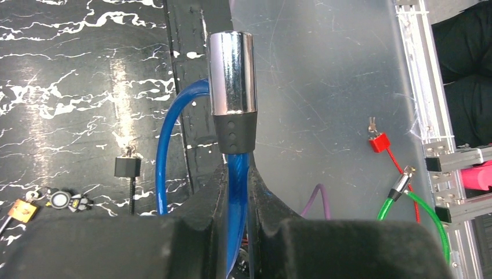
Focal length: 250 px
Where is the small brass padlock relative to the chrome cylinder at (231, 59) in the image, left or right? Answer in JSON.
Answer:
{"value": "left"}
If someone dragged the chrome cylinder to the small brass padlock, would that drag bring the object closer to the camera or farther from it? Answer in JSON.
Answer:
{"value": "farther"}
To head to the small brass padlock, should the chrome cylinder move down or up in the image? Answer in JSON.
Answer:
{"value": "down"}
